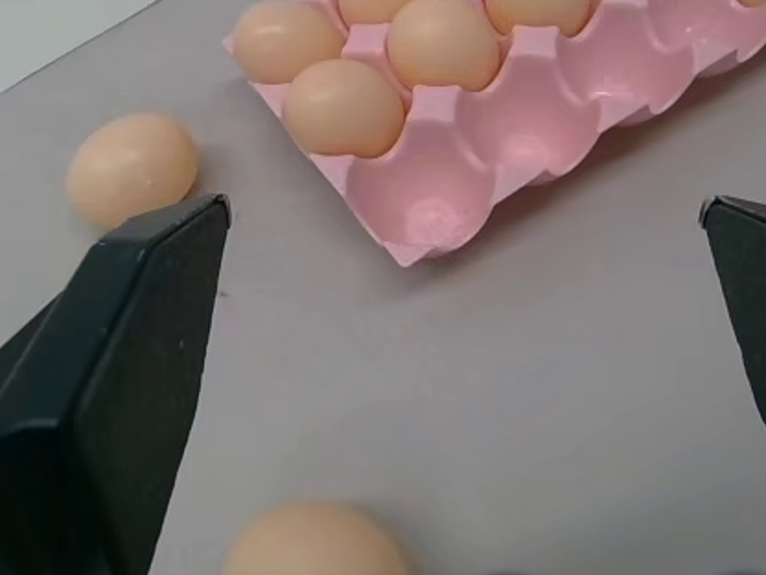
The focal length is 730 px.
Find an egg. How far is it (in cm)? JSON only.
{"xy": [133, 166], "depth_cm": 24.8}
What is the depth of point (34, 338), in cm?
6.6
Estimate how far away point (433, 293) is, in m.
0.239
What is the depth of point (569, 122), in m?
0.257
